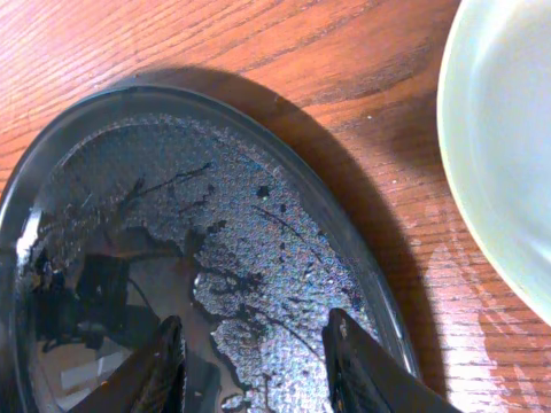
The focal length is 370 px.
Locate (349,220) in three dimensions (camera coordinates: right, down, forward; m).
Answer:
(0.031, 0.006, 0.163)

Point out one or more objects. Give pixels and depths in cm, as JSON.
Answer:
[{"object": "nearby plate", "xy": [546, 161], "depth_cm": 14.1}]

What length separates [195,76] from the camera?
21.8cm

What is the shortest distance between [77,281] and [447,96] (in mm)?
269

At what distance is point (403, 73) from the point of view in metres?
0.165

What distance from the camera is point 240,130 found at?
0.192m

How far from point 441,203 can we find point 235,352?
132mm

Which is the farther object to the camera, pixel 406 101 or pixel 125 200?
pixel 125 200

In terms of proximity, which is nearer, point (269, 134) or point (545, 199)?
point (545, 199)

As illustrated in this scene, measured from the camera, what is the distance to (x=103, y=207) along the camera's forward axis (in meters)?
0.256

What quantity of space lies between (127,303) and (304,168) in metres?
0.160

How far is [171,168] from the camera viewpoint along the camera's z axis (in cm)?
22.5

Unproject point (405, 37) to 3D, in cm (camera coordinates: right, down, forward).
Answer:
(5.6, -7.3, 16.5)

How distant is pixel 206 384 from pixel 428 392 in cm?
18.3

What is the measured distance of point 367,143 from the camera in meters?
0.173

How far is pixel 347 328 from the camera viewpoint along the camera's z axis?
0.291 feet

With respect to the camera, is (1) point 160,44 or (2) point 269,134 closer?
(2) point 269,134

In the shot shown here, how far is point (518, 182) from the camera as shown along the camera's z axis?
5.66 inches
